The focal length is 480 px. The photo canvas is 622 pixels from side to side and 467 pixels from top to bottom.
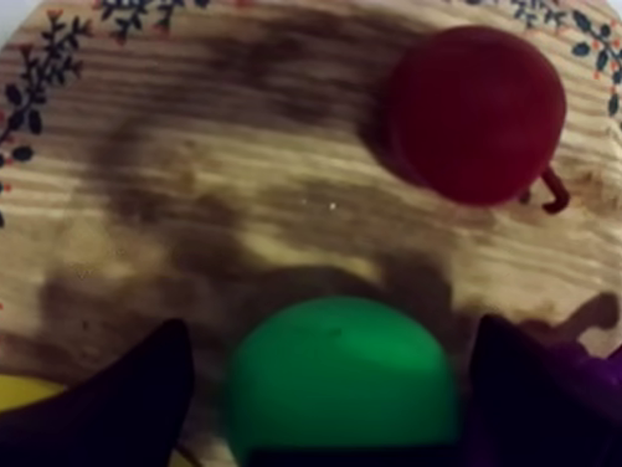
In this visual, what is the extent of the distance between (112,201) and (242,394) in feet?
0.24

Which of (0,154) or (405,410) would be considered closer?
(405,410)

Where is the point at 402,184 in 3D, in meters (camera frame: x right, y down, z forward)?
(0.030, -0.016, 0.153)

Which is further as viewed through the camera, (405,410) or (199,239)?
(199,239)

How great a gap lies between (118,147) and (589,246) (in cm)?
17.0

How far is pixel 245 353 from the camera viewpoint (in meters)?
0.12

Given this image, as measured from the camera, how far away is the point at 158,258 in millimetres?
151

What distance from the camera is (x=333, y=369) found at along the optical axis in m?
0.11

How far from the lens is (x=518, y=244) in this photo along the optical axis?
0.16m

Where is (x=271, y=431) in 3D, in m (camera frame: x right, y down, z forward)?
(-0.010, 0.048, 0.110)

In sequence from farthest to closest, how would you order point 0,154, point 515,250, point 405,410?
1. point 515,250
2. point 0,154
3. point 405,410

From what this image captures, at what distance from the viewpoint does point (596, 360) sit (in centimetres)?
13.6

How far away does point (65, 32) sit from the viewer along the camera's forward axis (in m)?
0.13

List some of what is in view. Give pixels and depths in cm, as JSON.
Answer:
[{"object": "board", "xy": [216, 162], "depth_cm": 14.7}, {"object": "pear", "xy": [339, 384], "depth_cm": 10.8}, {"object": "small red fruit", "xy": [477, 111], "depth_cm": 10.7}]

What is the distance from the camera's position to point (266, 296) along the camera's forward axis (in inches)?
6.16

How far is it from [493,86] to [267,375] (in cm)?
8.9

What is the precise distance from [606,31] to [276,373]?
0.16 meters

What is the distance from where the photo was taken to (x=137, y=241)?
0.490 feet
